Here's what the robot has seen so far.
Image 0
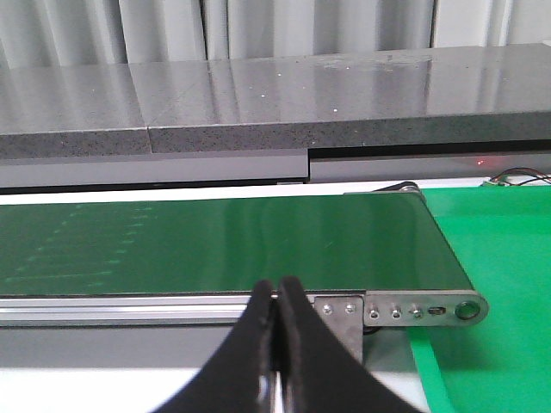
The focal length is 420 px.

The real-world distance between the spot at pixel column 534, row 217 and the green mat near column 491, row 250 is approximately 97 mm.
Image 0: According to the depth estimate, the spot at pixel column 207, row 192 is 614 mm from the camera.
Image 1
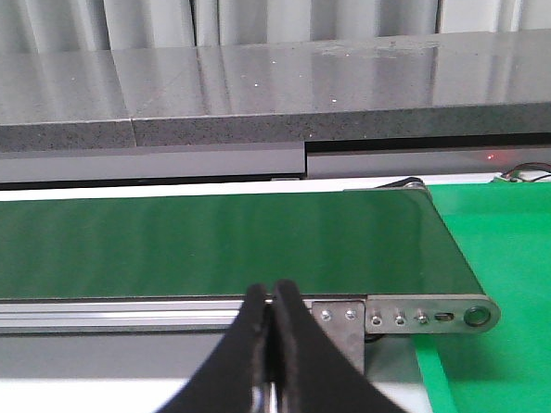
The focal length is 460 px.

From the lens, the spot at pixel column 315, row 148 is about 609 mm away.
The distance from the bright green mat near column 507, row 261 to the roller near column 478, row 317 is 162 mm.
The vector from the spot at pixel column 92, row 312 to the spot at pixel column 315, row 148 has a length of 380 mm.
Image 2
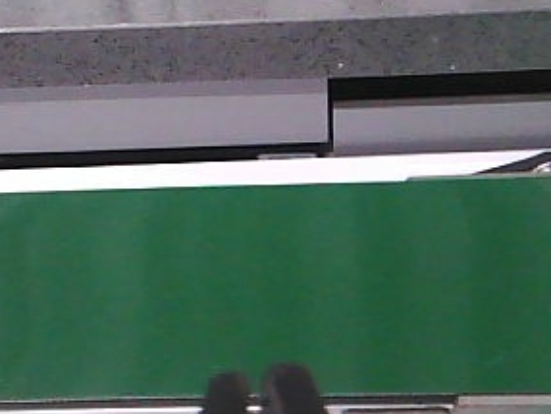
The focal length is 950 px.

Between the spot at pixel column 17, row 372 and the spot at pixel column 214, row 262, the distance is 90 mm.
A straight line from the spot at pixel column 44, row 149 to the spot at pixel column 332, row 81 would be 194 mm long.
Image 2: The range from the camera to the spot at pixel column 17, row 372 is 316 mm.
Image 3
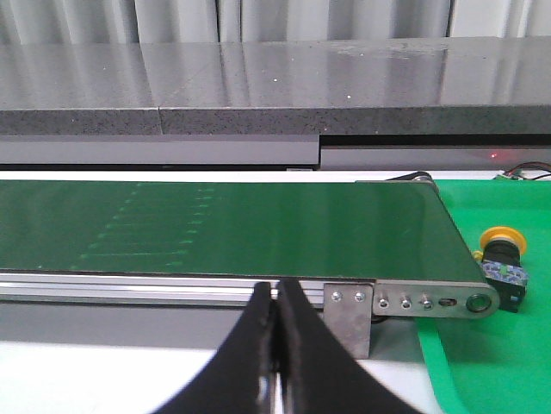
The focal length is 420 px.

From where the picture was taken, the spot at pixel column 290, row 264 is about 307 mm away.
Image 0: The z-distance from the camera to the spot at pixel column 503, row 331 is 340 mm.
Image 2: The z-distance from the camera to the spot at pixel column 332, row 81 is 607 mm.
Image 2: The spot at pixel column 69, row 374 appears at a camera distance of 314 mm.
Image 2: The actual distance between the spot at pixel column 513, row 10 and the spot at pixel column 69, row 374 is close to 368 mm.
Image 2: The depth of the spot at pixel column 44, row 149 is 623 mm.
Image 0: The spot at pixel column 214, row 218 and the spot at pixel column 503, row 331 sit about 259 mm from each other.
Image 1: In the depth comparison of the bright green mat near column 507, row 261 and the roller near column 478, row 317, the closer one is the roller.
